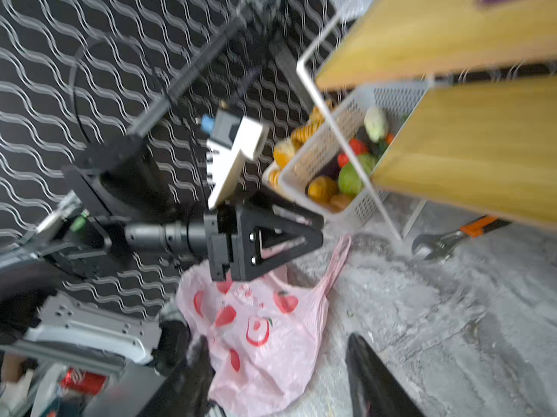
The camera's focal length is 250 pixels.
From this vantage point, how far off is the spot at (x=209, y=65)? It's roughly 712mm from the lens.
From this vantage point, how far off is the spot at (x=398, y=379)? It's roughly 370mm from the lens.
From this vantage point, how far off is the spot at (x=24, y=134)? It's roughly 540mm from the lens.
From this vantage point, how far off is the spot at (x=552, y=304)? It's roughly 320mm from the lens.
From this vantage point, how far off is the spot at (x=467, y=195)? It's roughly 292mm from the lens.
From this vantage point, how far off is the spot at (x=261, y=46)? It's roughly 690mm from the lens.
